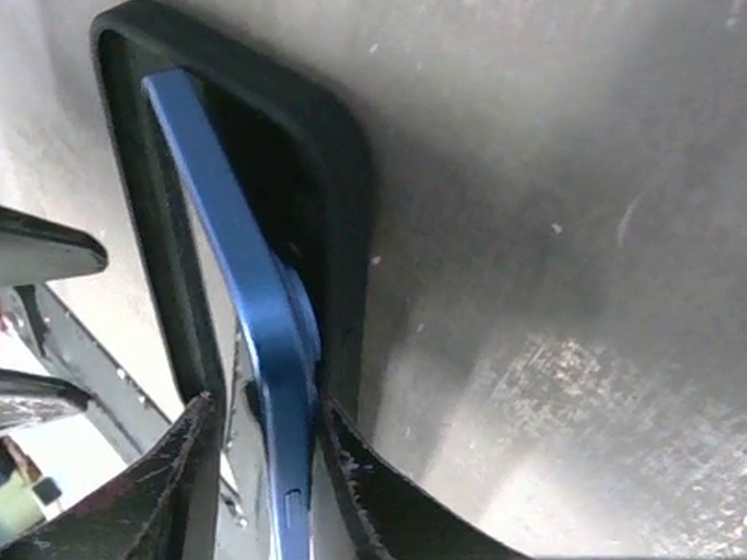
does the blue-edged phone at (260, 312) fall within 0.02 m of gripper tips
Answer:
no
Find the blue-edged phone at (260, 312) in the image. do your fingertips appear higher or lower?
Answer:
lower
